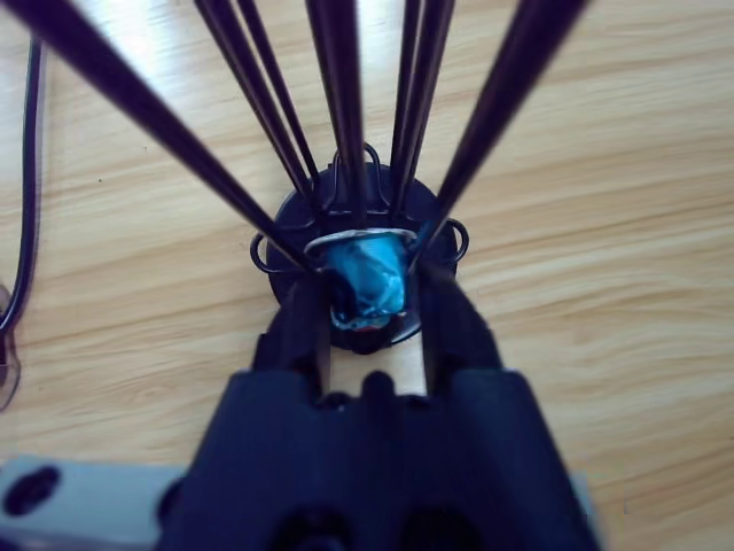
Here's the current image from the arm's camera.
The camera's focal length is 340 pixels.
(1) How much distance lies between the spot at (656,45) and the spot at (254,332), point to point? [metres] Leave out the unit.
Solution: 0.320
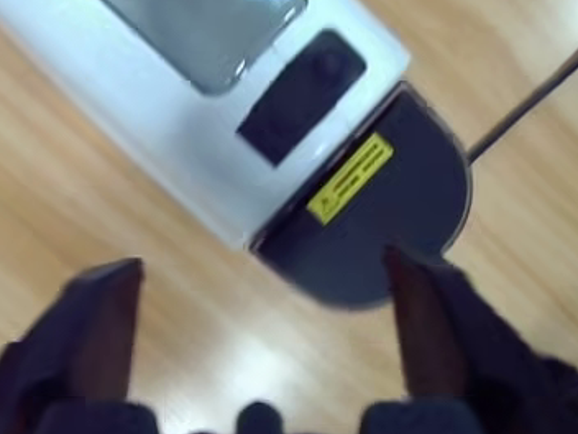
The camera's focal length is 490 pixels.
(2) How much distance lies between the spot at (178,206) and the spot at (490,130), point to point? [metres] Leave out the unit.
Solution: 0.256
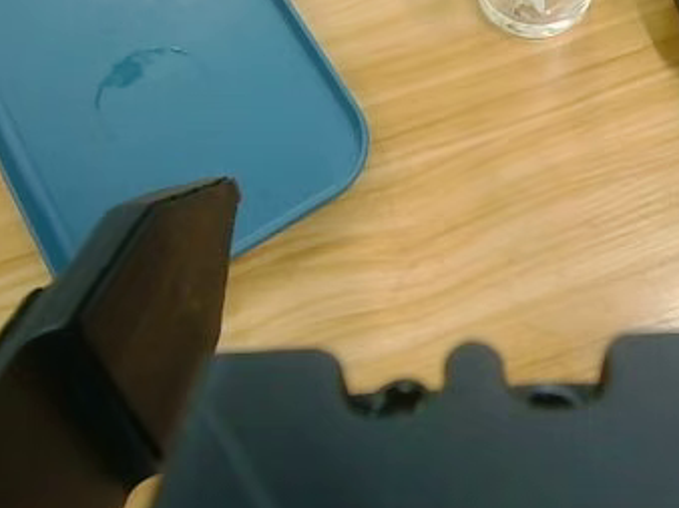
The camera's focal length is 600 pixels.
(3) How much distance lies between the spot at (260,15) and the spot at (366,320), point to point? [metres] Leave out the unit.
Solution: 0.180
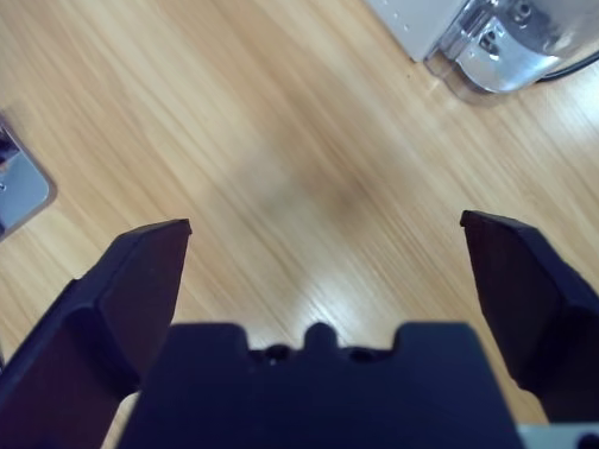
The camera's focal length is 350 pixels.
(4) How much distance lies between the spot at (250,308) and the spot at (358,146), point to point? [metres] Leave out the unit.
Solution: 0.147
